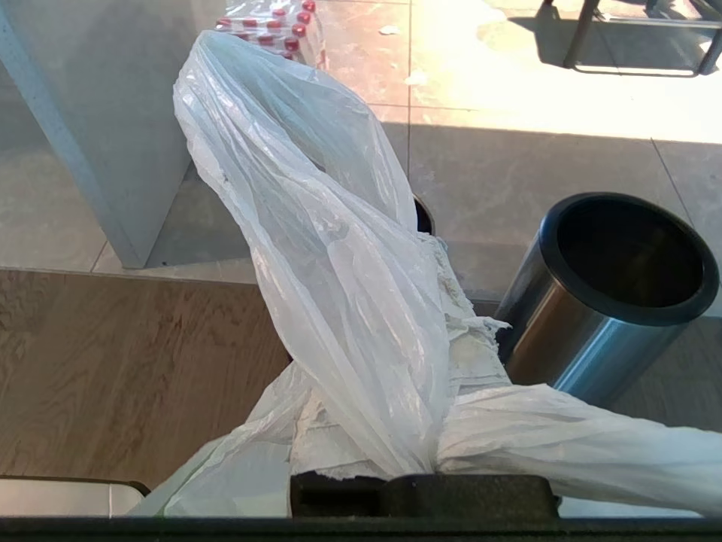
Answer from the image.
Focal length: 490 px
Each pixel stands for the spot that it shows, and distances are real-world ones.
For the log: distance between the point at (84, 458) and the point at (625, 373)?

roughly 786 mm

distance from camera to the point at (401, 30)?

roughly 1574 mm

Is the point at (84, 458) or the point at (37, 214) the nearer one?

the point at (84, 458)

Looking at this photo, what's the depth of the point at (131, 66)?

roughly 848 mm

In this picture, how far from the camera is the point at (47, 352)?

roughly 824 mm

